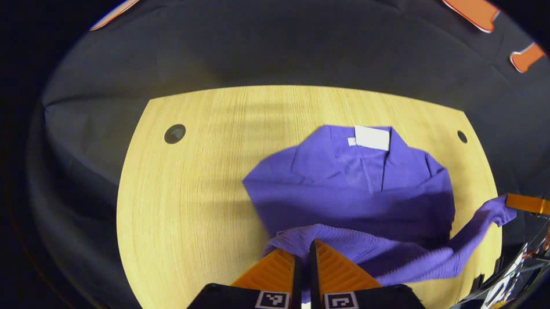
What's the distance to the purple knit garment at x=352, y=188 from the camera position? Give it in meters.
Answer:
approx. 0.326 meters
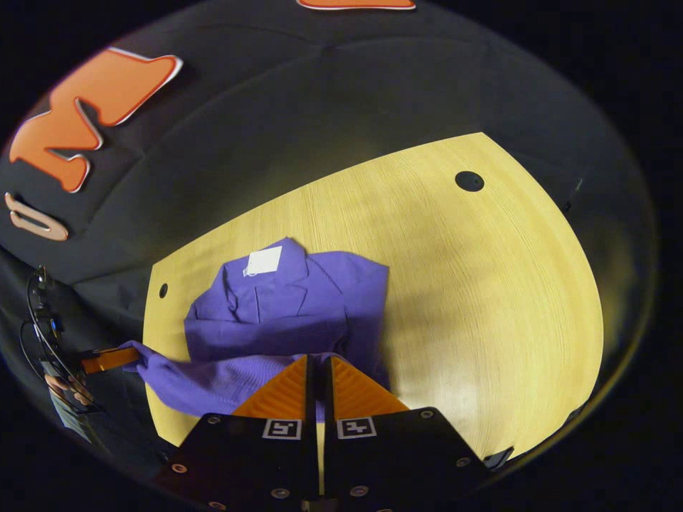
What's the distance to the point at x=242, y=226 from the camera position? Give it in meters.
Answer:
approx. 0.514 meters
